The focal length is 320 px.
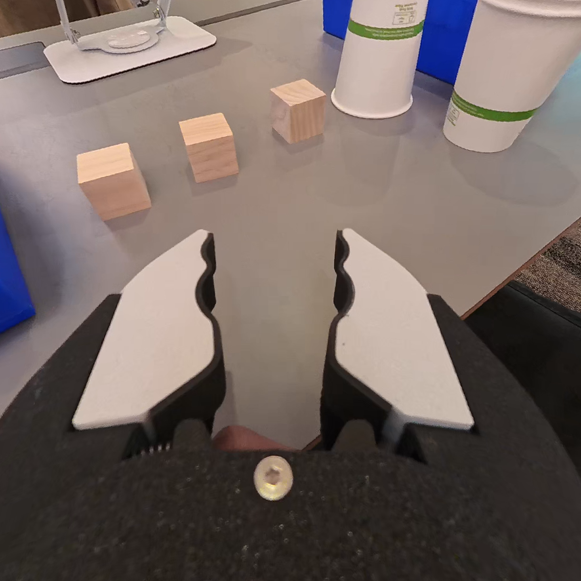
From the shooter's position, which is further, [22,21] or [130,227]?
[22,21]

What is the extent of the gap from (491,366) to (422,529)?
0.041 metres

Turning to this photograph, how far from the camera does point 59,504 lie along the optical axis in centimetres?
5.0

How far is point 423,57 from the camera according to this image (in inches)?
14.07

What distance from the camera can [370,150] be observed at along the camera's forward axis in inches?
11.40

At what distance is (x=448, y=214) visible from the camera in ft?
0.804

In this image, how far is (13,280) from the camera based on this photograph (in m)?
0.180

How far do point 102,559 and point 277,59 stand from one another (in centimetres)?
50.1

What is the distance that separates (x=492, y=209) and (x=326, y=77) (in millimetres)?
261

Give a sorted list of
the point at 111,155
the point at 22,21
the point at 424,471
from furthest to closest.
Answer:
the point at 22,21, the point at 111,155, the point at 424,471

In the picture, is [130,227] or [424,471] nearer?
[424,471]

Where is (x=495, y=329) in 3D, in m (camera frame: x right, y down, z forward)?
(0.231, 0.040, 0.378)

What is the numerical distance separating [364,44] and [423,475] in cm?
34.0

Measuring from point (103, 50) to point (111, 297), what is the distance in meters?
0.531

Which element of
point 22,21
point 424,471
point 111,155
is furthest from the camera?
point 22,21

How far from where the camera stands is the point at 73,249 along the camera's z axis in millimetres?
230

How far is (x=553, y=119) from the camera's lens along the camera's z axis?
31.2cm

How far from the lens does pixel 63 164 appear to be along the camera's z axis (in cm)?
28.5

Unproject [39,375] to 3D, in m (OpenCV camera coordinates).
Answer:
(-0.054, 0.018, 0.069)

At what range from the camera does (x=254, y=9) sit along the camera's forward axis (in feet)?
1.695

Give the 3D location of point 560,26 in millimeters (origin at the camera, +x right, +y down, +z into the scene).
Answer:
(174, -171, 193)

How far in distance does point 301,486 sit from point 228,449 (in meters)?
0.126
